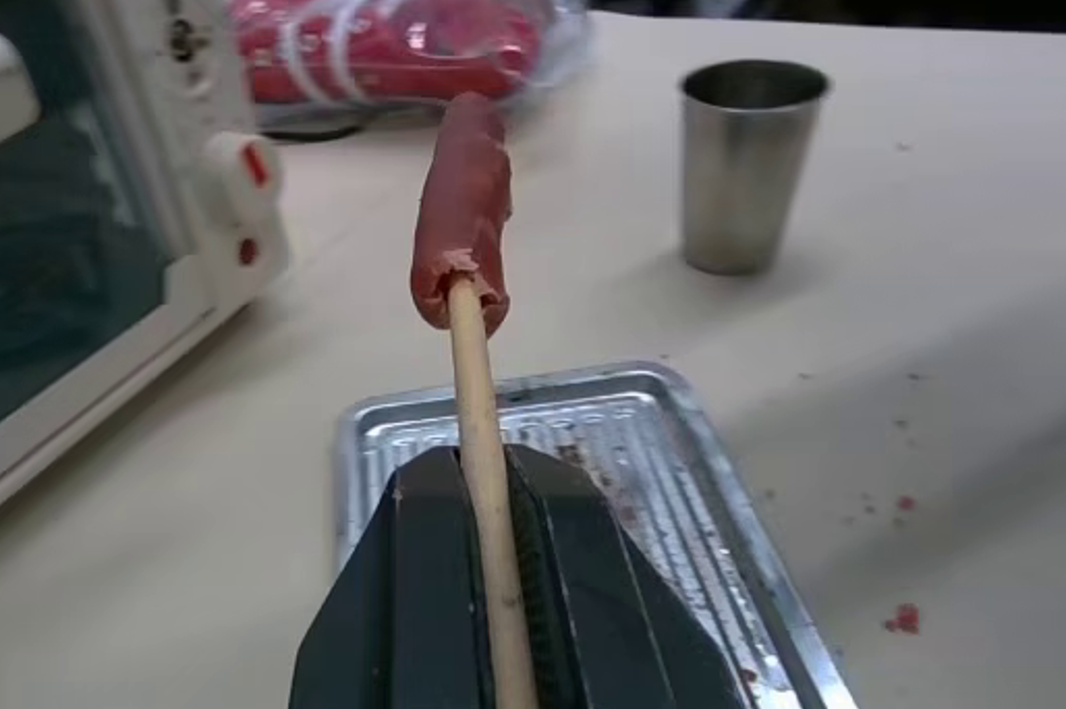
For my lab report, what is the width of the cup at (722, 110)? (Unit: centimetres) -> around 4.9 centimetres
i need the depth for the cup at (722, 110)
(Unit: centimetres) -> around 33.8 centimetres
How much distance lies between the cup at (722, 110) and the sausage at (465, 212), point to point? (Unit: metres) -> around 0.260 metres
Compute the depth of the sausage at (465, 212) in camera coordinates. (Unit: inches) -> around 5.1 inches
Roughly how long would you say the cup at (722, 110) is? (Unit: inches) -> around 3.8 inches
